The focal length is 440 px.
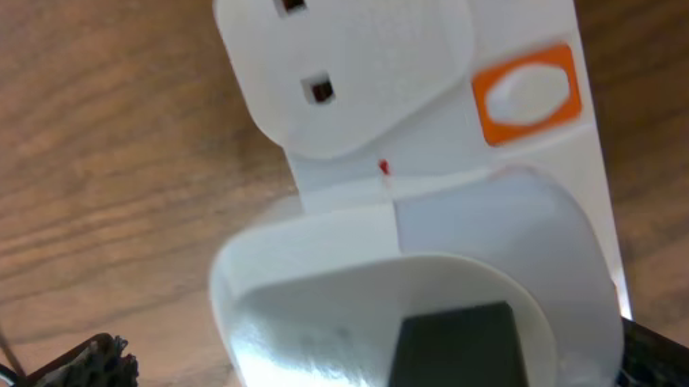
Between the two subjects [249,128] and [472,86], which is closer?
[472,86]

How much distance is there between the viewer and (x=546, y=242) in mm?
67

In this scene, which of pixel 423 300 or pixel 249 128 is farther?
pixel 249 128

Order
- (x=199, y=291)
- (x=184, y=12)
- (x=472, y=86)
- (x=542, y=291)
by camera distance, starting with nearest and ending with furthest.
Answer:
(x=542, y=291), (x=472, y=86), (x=184, y=12), (x=199, y=291)

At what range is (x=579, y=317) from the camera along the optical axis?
0.067 metres

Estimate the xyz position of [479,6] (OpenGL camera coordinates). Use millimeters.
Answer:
(26, 36, -85)

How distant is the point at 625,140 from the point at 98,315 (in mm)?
178

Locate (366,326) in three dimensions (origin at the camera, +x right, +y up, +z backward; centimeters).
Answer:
(0.3, -2.1, -7.1)

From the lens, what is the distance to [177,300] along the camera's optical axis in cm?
15.0

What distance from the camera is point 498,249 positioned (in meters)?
0.067

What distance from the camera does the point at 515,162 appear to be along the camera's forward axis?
9.3 cm

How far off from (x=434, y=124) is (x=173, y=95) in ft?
0.261

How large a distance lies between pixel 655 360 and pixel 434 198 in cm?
4.4

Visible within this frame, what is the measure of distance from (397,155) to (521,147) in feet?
0.083

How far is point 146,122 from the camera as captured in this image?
0.132 m

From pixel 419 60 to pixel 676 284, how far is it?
96mm

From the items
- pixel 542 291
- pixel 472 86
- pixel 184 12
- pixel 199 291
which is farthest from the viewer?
pixel 199 291

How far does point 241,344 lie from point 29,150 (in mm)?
115

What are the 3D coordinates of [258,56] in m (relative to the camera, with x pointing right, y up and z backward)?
(-0.018, 0.029, -0.091)

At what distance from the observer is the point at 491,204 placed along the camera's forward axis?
0.071 metres

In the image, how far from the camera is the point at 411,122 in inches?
3.61

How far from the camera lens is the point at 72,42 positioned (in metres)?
0.129

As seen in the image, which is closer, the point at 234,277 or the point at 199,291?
the point at 234,277
